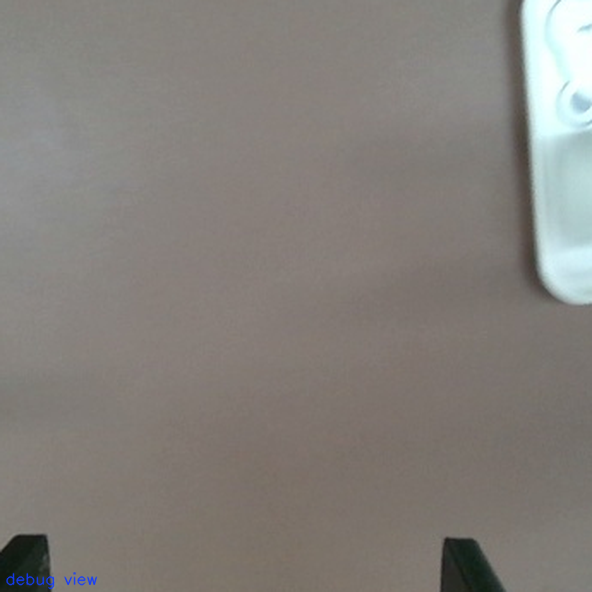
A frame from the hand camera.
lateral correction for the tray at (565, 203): right 0.198 m
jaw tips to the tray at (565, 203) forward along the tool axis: 0.294 m
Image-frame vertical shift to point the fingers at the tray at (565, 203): up
